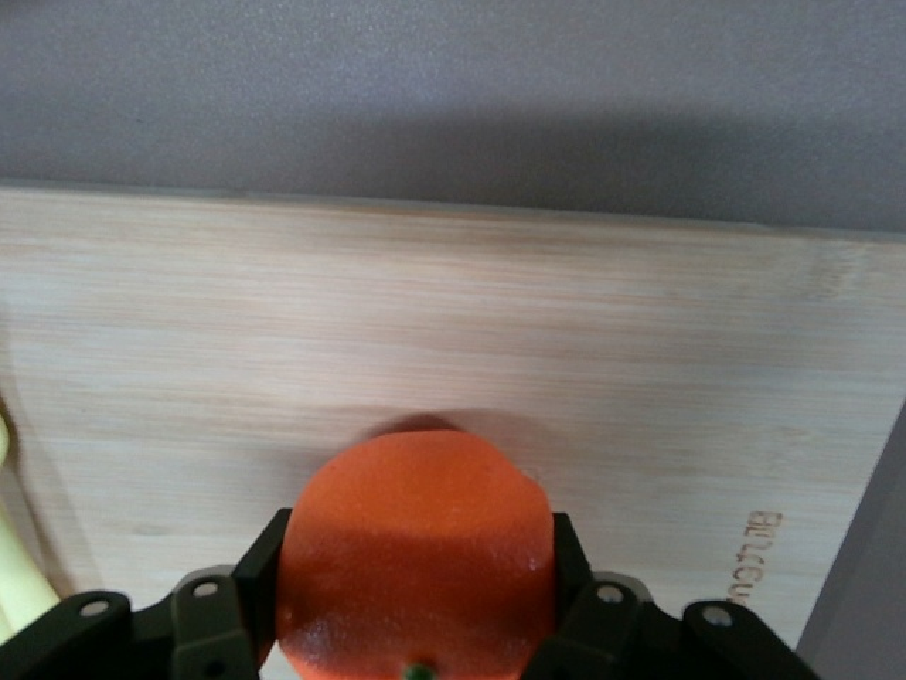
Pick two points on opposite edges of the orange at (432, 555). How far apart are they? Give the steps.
Physical span ≈ 6.2 cm
Edge pixels: (281, 555), (552, 555)
Span in pixels = 552 - 281 = 271 px
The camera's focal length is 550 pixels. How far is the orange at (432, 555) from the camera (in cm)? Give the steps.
Depth = focal length * physical span / span in pixels = 550 * 6.2 / 271 = 12.6 cm
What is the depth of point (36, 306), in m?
0.148
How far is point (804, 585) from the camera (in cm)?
18.2
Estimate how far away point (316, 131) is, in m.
0.142
